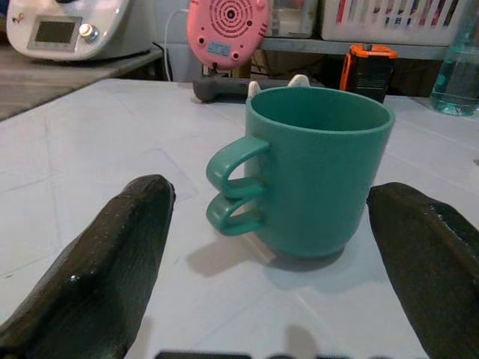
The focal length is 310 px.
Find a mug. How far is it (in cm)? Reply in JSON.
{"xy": [319, 168], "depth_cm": 15.3}
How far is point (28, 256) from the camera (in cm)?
20.2
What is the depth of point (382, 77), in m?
0.457
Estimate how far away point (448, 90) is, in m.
0.475
